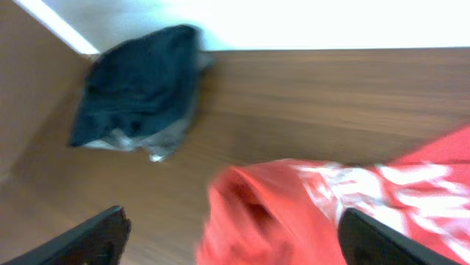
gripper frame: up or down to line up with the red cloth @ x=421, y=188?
You'd move down.
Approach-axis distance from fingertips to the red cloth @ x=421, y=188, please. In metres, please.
Roughly 0.130 metres.
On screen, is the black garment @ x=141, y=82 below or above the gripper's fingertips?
The black garment @ x=141, y=82 appears above the gripper's fingertips in the photo.
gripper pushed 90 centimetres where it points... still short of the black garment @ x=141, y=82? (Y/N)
N
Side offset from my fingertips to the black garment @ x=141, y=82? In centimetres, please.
Maybe 18.2 centimetres to the left.
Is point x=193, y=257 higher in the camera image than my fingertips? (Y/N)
N.
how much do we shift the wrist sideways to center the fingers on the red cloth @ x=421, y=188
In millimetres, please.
About 197 millimetres to the right, I think.
